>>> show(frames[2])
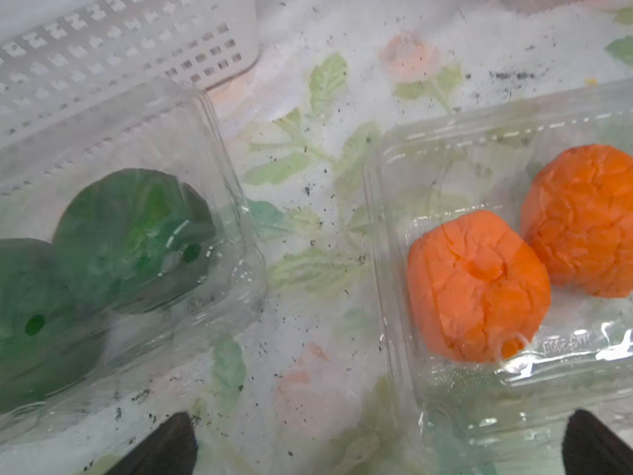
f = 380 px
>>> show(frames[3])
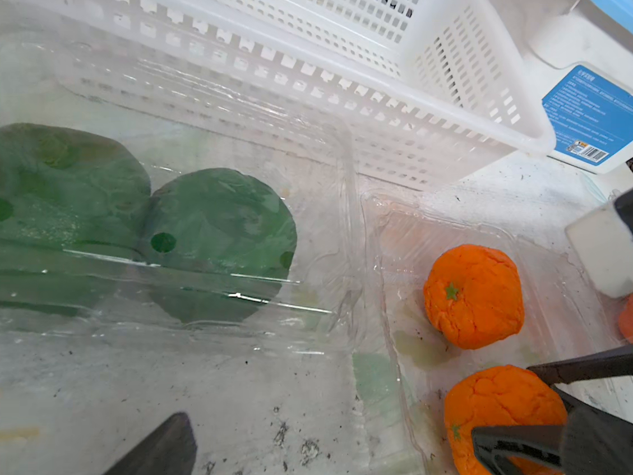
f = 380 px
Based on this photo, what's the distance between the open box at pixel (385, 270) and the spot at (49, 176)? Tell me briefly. Roughly 18.3 centimetres.
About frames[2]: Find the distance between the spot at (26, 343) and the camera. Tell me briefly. About 18.2 centimetres from the camera.
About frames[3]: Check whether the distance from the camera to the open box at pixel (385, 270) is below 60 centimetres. Yep
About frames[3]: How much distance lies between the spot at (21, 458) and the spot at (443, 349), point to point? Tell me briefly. About 20.6 centimetres, straight-line.
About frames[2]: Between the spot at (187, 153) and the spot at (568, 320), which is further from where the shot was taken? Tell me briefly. the spot at (187, 153)
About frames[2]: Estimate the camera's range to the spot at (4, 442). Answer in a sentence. I'd estimate 23.1 centimetres.
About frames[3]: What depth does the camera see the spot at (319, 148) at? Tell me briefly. Roughly 28.4 centimetres.
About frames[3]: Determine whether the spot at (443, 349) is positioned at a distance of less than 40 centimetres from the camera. Yep
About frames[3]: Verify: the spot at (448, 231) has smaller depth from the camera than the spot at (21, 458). Nope
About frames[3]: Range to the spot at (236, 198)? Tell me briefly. Maybe 18.1 centimetres.
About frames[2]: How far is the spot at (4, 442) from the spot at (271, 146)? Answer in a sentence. My estimate is 20.4 centimetres.
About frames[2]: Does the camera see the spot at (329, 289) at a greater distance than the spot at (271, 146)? Nope
